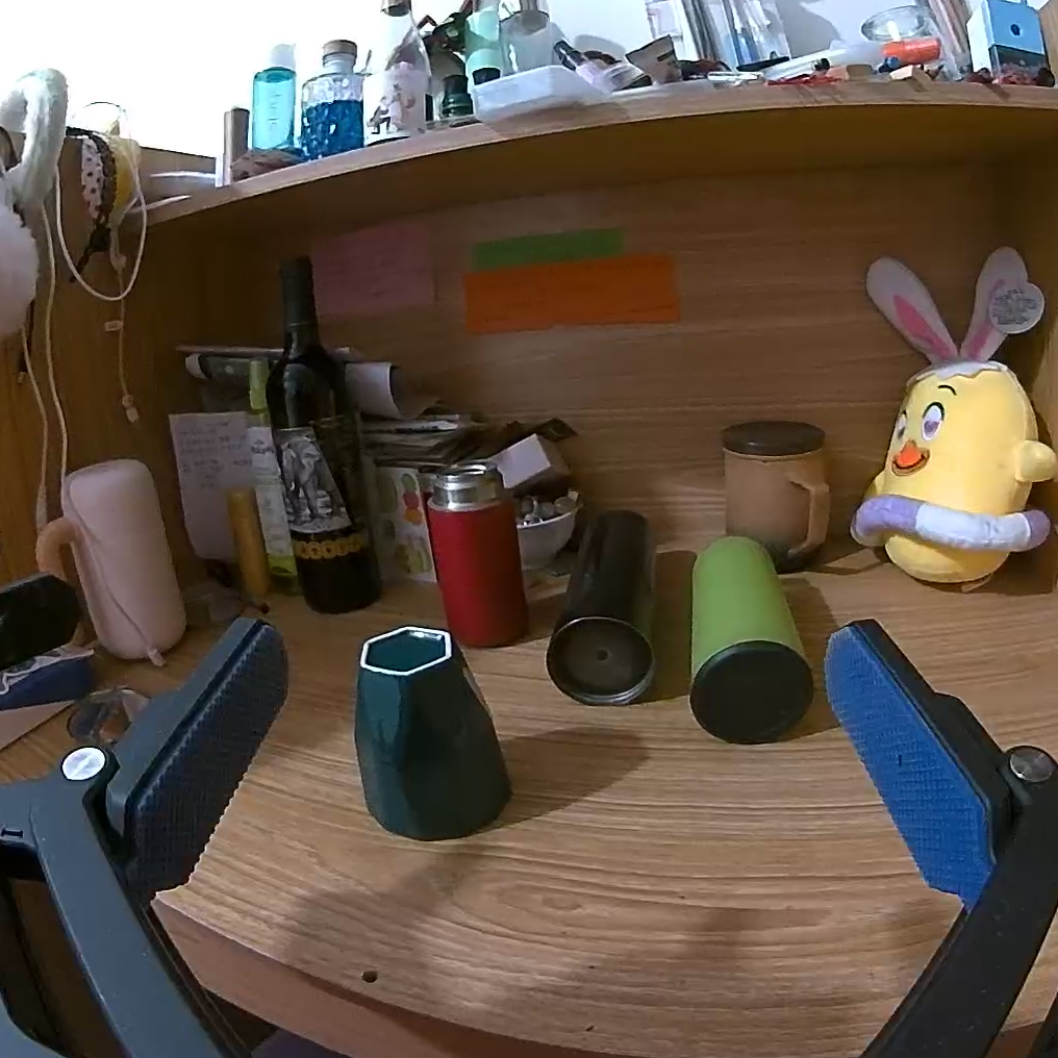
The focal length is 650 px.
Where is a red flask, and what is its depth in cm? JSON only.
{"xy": [470, 509], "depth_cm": 42.5}
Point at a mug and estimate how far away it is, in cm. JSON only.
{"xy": [776, 462], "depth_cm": 49.1}
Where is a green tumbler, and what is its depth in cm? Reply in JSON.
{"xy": [753, 683], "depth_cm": 30.5}
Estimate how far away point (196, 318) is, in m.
0.58
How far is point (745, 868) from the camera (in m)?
0.23
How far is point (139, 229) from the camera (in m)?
0.46
